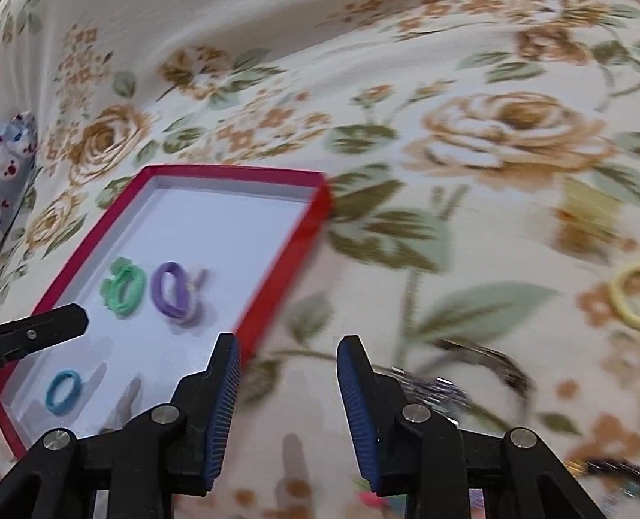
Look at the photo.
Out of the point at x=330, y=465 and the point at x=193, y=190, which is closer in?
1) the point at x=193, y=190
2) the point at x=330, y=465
2
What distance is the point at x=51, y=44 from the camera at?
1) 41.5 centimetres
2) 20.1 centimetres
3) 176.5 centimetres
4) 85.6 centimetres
1
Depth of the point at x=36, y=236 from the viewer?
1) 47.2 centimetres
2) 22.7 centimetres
1
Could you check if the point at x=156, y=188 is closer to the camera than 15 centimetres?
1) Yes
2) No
2
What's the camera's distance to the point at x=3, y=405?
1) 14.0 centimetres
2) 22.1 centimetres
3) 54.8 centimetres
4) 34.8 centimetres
2
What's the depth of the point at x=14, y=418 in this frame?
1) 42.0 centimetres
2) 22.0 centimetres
2
